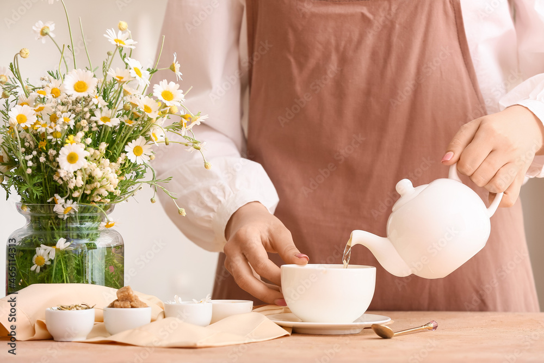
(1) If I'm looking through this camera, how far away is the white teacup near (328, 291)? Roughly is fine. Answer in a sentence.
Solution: I'd estimate 0.94 m.
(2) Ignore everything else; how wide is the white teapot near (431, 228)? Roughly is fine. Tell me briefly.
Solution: Something like 0.17 m.
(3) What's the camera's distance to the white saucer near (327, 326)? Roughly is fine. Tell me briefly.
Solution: 0.93 m or so.
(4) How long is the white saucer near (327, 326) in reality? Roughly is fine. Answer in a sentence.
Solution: It measures roughly 0.15 m.
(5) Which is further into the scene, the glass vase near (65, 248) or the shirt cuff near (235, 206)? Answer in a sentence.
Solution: I think the shirt cuff.
